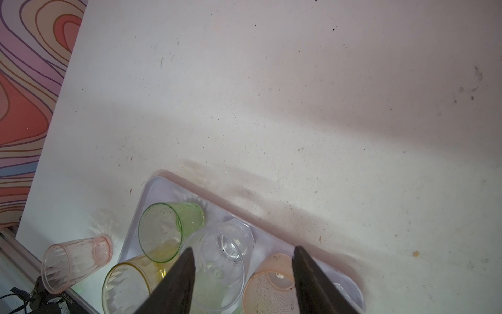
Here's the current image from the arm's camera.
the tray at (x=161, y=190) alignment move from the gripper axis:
Left 6.2 in, down 4.6 in.
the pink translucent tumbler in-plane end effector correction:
Left 11.7 in, down 7.7 in.
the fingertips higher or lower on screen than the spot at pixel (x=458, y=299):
Higher.
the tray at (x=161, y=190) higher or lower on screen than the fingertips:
Higher.
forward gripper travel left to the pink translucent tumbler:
5.2 in.
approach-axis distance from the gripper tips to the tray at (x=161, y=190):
8.3 in.
